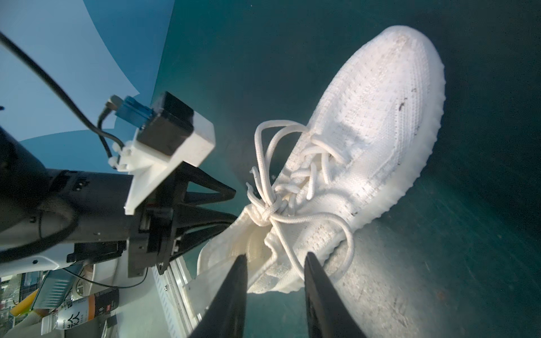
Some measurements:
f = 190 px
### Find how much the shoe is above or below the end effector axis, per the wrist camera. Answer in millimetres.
Up 26 millimeters.

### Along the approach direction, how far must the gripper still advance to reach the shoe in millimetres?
Roughly 59 millimeters.

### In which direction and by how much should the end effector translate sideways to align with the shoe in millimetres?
Right 63 millimeters.

